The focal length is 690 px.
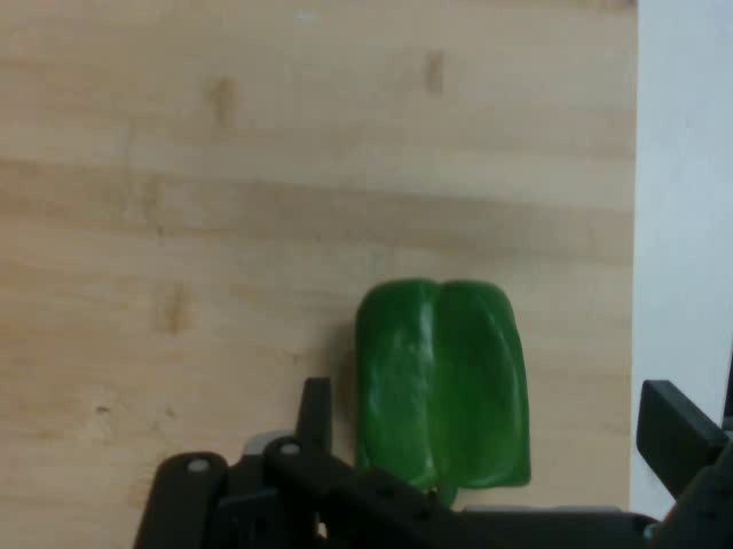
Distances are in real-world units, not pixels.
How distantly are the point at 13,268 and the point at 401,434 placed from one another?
0.584ft

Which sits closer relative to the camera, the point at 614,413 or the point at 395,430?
the point at 395,430

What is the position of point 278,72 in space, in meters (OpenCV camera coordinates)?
(-0.039, -0.088, 0.304)

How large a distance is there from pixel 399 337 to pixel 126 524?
0.138m

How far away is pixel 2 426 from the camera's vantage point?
0.286m

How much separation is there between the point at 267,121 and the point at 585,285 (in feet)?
0.501

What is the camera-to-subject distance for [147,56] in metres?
0.304

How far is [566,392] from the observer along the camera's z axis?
28.8cm

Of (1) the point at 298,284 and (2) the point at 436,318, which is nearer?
(2) the point at 436,318

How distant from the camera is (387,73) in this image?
0.305m

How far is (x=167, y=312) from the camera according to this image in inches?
11.41

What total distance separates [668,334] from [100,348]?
254mm

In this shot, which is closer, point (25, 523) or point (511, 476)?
point (511, 476)

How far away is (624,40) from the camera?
30.4 centimetres

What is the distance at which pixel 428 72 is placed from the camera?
0.994ft

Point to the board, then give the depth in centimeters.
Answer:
(228, 172), 29.7 centimeters

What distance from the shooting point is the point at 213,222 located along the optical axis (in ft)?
0.966

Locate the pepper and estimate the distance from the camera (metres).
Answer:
[441,389], 0.245 metres

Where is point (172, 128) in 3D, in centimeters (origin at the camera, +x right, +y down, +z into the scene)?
(-8.4, -6.3, 29.9)
